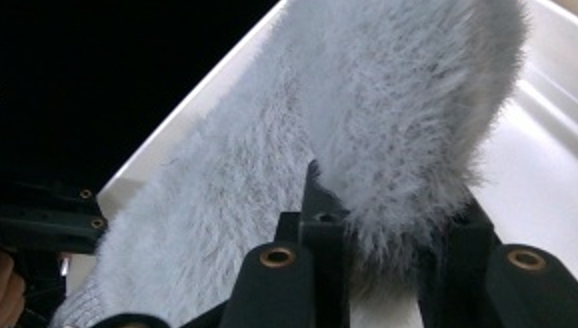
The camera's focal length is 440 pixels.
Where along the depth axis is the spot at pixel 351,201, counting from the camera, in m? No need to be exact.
0.09 metres.
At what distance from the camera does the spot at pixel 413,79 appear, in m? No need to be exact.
0.08 metres.
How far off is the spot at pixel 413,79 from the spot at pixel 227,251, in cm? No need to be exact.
7 centimetres.
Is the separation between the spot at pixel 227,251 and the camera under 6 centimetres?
No.
